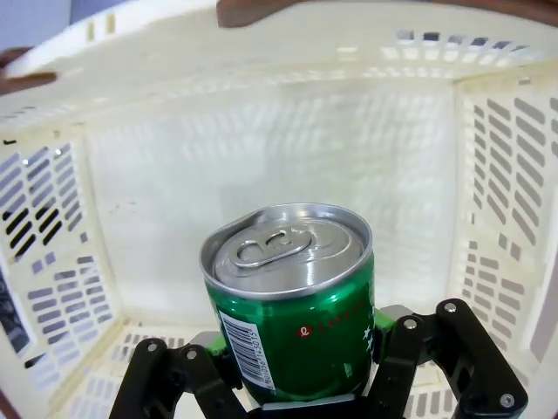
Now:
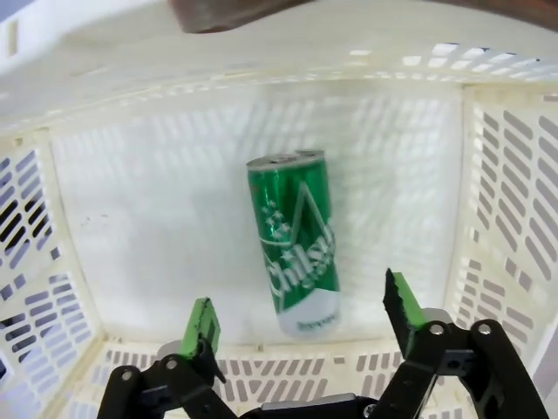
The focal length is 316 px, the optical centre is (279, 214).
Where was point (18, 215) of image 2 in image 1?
[53, 198]
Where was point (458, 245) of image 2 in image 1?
[457, 230]
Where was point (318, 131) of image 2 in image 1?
[325, 125]
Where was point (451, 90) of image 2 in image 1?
[443, 86]
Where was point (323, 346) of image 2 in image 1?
hidden
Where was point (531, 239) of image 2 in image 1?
[517, 210]
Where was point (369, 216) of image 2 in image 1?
[372, 202]
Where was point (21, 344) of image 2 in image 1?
[46, 316]
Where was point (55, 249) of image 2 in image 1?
[84, 233]
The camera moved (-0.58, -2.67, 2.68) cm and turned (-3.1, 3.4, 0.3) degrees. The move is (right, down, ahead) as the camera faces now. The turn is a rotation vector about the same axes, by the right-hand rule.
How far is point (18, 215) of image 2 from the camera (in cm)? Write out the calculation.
Same point in image 1: (53, 198)
Lens distortion: too large to triangulate
Depth by eye: about 19.9 cm
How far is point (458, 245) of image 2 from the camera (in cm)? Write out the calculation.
Same point in image 1: (457, 230)
Lens distortion: too large to triangulate
Depth by eye: about 23.9 cm
